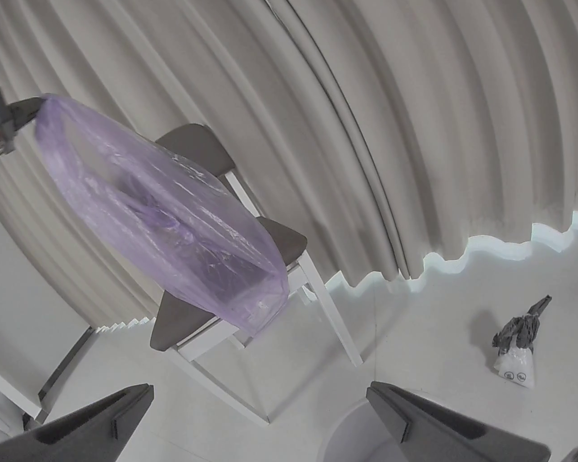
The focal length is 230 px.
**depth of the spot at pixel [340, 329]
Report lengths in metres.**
From the lens, the spot at pixel [340, 329] is about 0.532 m away.

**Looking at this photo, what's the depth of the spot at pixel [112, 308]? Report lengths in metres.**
Seen from the camera, the spot at pixel [112, 308] lies at a depth of 1.499 m.

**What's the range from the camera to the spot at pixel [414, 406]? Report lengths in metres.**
From where the picture was taken, the spot at pixel [414, 406] is about 0.058 m away.

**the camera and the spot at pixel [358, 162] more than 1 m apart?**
nope

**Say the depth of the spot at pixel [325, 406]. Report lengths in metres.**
Measured from the camera, the spot at pixel [325, 406] is 0.519 m away.

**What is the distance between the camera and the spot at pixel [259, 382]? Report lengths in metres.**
The spot at pixel [259, 382] is at a depth of 0.679 m.

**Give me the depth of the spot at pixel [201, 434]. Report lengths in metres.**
Relative to the camera, the spot at pixel [201, 434] sits at a depth of 0.557 m.

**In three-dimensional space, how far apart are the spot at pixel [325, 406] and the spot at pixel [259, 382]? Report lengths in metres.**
Between the spot at pixel [325, 406] and the spot at pixel [259, 382], the distance is 0.265 m.

